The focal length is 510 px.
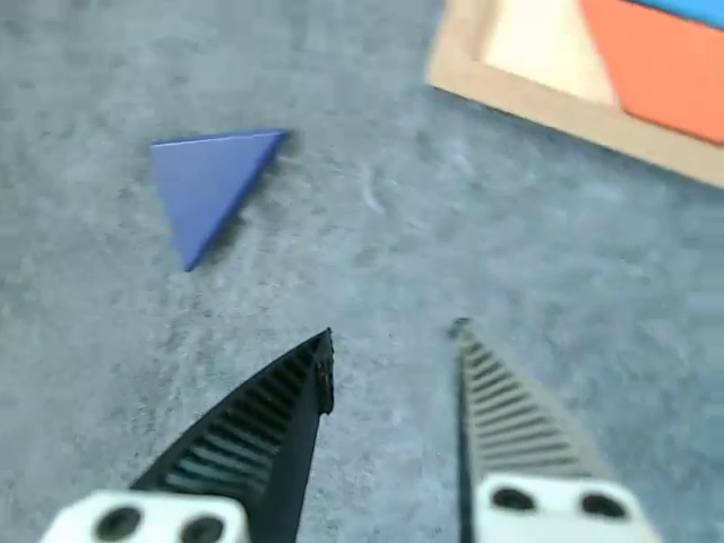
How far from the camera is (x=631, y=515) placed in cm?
7.0

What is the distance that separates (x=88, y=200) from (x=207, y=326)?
0.207 ft

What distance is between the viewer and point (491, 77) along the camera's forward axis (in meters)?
0.145

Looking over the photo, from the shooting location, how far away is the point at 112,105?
17.4 cm

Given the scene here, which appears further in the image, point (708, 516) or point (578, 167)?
point (708, 516)

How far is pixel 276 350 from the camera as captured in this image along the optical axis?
20.0cm

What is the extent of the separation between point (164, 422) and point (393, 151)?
0.506 feet

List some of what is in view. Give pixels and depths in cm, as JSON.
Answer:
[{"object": "dark blue triangle", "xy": [209, 187], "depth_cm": 17.4}]

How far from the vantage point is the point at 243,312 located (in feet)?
0.646

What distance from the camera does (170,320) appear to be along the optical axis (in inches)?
8.02

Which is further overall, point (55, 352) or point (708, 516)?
point (55, 352)

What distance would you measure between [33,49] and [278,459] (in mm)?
165

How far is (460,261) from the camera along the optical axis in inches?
6.90

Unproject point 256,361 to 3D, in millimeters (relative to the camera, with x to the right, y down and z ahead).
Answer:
(-42, 35, 204)

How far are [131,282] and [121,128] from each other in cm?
5.9

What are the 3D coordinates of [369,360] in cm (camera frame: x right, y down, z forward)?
(0.3, 3.3, 19.5)

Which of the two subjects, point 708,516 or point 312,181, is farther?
point 708,516

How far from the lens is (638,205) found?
0.159 m
